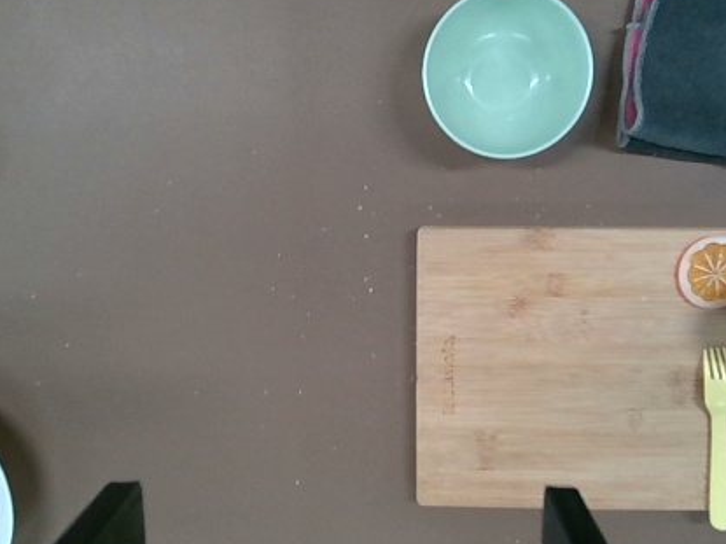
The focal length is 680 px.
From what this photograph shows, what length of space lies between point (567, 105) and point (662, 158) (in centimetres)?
10.3

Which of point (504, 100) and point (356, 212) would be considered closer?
point (504, 100)

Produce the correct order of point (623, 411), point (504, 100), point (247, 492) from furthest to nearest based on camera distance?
point (247, 492)
point (623, 411)
point (504, 100)

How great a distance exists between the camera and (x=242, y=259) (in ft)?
1.869

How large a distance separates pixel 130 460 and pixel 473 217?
14.58 inches

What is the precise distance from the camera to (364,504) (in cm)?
60.0

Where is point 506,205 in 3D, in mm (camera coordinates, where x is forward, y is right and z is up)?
(541, 116, 54)

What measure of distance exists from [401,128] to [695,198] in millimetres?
241

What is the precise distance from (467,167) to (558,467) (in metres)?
0.262

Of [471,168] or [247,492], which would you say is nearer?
[471,168]

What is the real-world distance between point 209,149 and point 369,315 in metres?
0.190

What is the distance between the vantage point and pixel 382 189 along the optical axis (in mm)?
548

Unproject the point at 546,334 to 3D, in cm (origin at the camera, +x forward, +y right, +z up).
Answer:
(54.3, 14.9, -5.1)

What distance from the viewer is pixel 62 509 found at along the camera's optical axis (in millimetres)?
629

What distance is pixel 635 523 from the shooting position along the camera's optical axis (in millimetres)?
579

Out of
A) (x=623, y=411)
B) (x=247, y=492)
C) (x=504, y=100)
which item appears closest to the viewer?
(x=504, y=100)

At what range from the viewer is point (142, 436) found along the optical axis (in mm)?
608

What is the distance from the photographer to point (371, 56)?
0.530 metres

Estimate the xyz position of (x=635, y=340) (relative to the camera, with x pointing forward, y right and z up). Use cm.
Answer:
(53.7, 22.0, -5.5)

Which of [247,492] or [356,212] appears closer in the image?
[356,212]

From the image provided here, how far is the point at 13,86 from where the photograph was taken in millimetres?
561

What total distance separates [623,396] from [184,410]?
0.373m

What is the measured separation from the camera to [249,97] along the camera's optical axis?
545 millimetres
